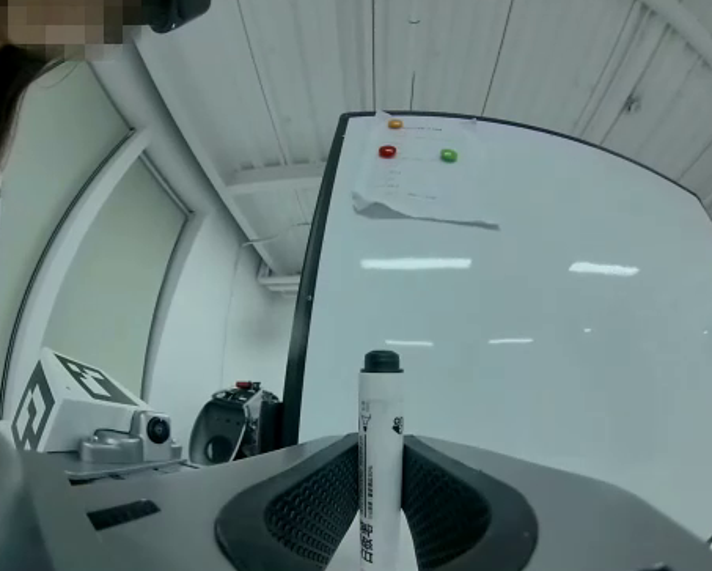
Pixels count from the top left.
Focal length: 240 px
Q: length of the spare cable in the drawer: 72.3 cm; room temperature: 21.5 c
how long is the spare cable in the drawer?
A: the spare cable in the drawer is 72.3 cm long.
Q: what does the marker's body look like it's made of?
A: it looks like it's made of plastic.
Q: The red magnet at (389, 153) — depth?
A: Somewhere near 35.6 cm.
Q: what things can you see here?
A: marker, gripper fingers, whiteboard, paper, magnets, patterned box, window blinds
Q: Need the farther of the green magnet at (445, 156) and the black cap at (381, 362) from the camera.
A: It would be the green magnet.
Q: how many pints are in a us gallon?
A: 8 pints
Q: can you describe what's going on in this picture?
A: a gripper with dark textured fingers is holding a white marker with a black cap upright in front of a big whiteboard. a sheet of paper is stuck to the board with colourful magnets, and the ceiling lights reflect off its surface. off to the left there are window blinds, a white box with black square patterns and some equipment.
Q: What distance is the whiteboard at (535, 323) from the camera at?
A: 21.4 cm, roughly.
